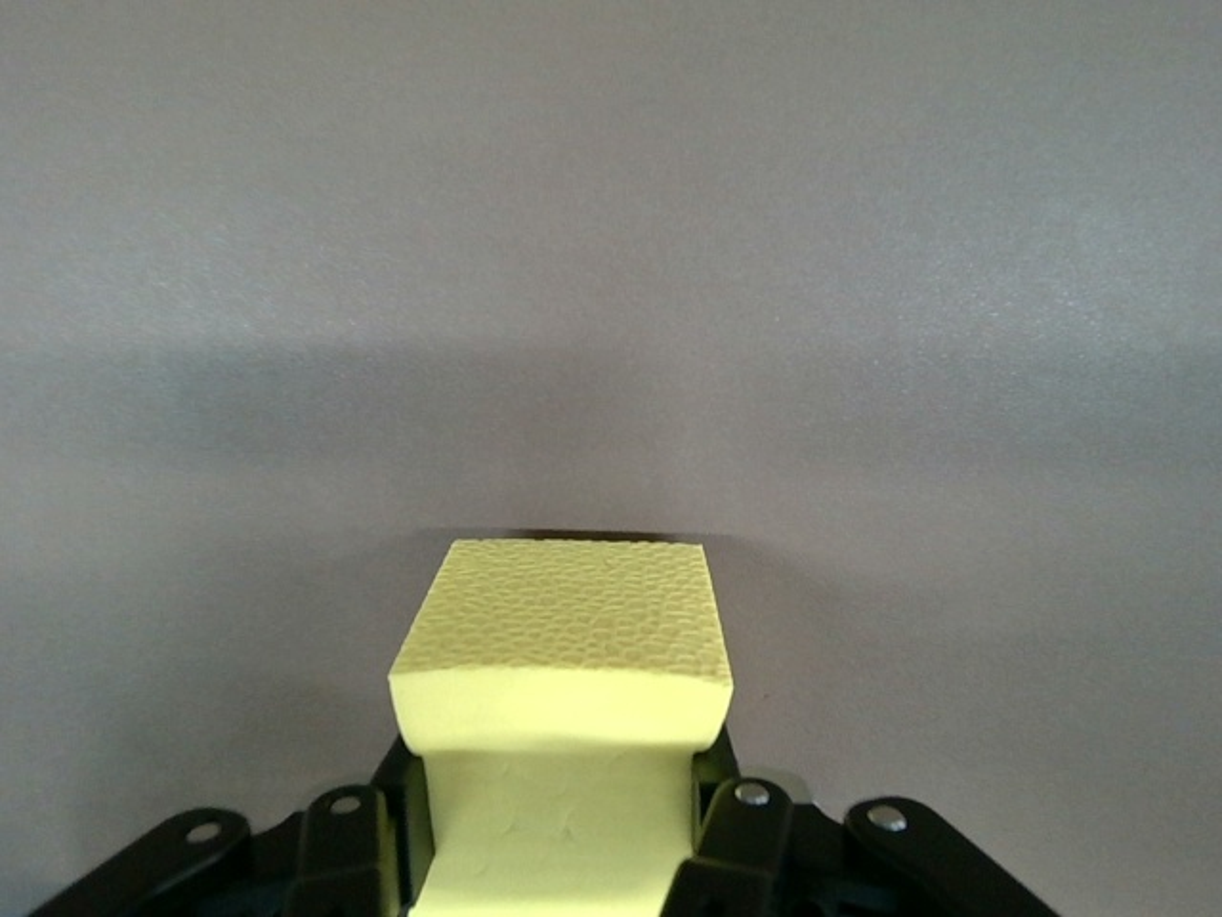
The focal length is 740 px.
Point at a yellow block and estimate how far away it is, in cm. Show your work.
Pixel: (562, 686)
Opposite edges: (400, 727), (718, 727)
Span in pixels = 718 - 400 = 318 px
Actual span ~ 5.6 cm
Distance from the camera = focal length * actual span / span in pixels = 740 * 5.6 / 318 = 13.0 cm
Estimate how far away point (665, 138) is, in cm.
18.3
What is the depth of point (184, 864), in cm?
9.8
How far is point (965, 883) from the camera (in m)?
0.092
